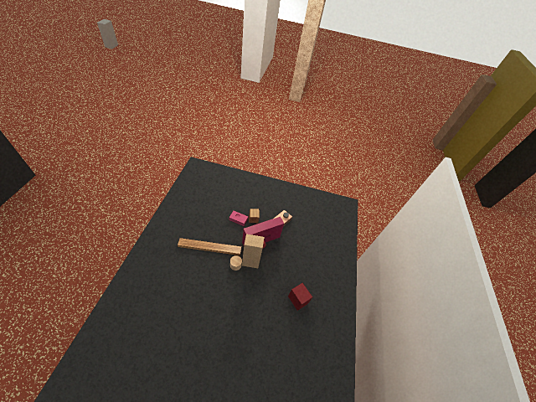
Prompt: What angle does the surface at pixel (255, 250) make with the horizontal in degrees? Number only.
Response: 89

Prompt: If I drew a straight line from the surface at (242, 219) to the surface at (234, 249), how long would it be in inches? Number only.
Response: 5.3

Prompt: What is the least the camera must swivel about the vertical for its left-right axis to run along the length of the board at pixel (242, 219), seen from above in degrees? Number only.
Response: 22

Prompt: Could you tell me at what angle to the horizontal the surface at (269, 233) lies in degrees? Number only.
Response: 90

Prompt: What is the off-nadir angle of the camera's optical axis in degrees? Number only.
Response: 39

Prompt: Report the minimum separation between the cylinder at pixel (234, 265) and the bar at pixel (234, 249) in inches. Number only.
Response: 0.7

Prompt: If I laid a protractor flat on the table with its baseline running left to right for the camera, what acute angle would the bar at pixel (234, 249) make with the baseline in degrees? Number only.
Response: 5

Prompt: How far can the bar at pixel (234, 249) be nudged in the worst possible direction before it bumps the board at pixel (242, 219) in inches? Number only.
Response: 3.8

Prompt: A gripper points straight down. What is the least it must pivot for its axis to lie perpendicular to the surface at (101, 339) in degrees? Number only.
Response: 0

